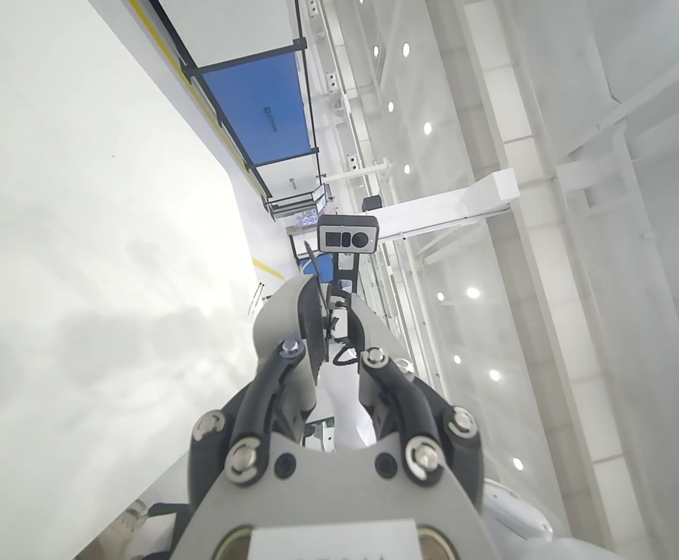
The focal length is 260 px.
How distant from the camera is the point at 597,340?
2.19 metres

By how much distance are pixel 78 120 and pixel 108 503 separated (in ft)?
1.21

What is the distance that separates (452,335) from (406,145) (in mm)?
3482

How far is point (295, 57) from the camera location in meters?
1.93

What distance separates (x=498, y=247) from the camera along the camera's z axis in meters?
2.97

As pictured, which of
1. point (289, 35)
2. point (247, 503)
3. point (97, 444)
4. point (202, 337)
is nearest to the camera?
point (247, 503)

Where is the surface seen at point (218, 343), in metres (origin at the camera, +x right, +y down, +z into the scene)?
(-0.207, 0.088, 0.429)

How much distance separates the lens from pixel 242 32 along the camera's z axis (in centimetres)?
165.3

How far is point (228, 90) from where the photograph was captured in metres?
2.06

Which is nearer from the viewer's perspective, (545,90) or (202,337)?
(202,337)

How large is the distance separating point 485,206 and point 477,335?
202.4cm

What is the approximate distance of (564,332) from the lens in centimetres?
223.7

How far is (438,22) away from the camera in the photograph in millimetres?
3004

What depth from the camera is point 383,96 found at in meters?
4.47

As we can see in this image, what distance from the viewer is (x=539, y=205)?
2322mm

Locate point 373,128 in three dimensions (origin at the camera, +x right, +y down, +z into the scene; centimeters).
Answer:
(82.0, -343.7, 492.8)

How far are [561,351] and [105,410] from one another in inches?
123.33

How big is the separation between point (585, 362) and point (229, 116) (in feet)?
13.62

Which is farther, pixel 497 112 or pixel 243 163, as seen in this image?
pixel 243 163

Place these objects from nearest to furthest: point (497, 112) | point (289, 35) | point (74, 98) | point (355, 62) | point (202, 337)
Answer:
point (74, 98)
point (202, 337)
point (289, 35)
point (497, 112)
point (355, 62)

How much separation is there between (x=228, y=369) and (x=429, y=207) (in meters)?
2.78

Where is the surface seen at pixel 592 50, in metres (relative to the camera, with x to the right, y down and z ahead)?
(2.032, -1.930, 1.713)

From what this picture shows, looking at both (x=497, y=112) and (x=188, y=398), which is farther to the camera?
(x=497, y=112)
